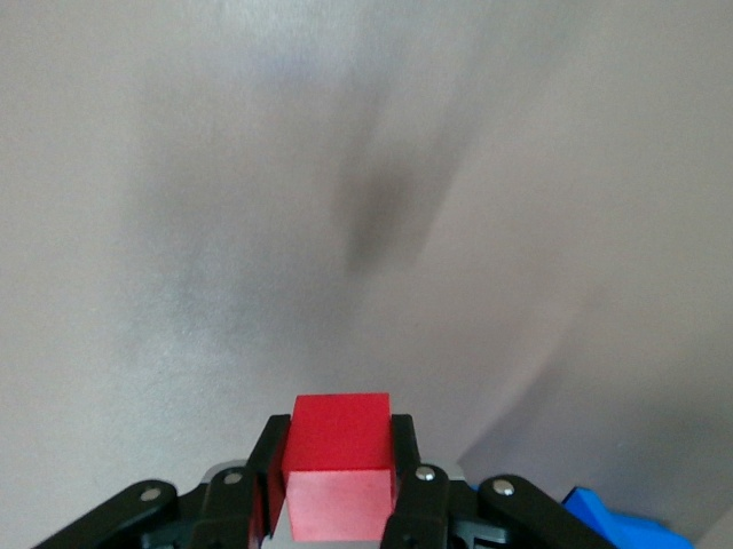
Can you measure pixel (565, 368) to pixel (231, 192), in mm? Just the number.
235
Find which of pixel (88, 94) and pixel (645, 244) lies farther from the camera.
pixel (645, 244)
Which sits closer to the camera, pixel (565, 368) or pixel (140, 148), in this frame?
pixel (140, 148)
